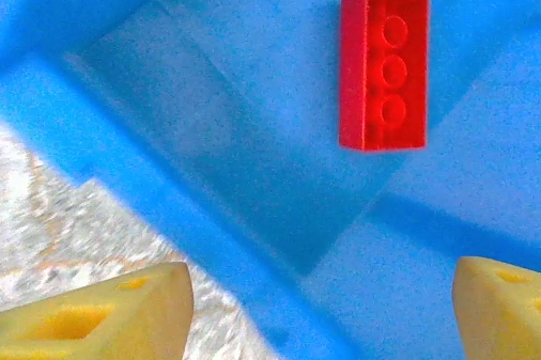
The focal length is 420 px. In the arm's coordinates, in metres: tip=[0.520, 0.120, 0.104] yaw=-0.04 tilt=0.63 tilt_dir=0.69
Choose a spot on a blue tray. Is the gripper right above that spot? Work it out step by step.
Blue tray: at (185, 90)
Spot straight below the gripper: (225, 207)
Gap right in the picture ≈ -0.014 m
Gap up in the picture ≈ 0.046 m
Picture right, in the arm's axes = (cos(yaw), sin(yaw)) = (cos(-0.04), sin(-0.04)) = (0.999, -0.040)
Picture up, in the arm's axes = (-sin(yaw), cos(yaw)) = (0.040, 0.999)
Move = gap right × picture right + gap up × picture up = -0.014 × (0.999, -0.040) + 0.046 × (0.040, 0.999) = (-0.012, 0.047) m
Goal = tip + move = (0.520, 0.120) + (-0.012, 0.047) = (0.508, 0.167) m
Length of the move = √((-0.012)² + 0.047²) = 0.049 m
Lined up (within 0.02 m)? 0.049 ≥ 0.02, so no
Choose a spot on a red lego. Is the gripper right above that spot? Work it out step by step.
Red lego: at (385, 22)
Spot straight below the gripper: (225, 207)
Gap right in the picture ≈ 0.061 m
Gap up in the picture ≈ 0.073 m
Picture right, in the arm's axes = (cos(yaw), sin(yaw)) = (cos(-0.04), sin(-0.04)) = (0.999, -0.040)
Picture up, in the arm's axes = (-sin(yaw), cos(yaw)) = (0.040, 0.999)
Move = gap right × picture right + gap up × picture up = 0.061 × (0.999, -0.040) + 0.073 × (0.040, 0.999) = (0.064, 0.070) m
Goal = tip + move = (0.520, 0.120) + (0.064, 0.070) = (0.584, 0.190) m
Length of the move = √(0.064² + 0.070²) = 0.095 m
Lined up (within 0.02 m)? 0.095 ≥ 0.02, so no
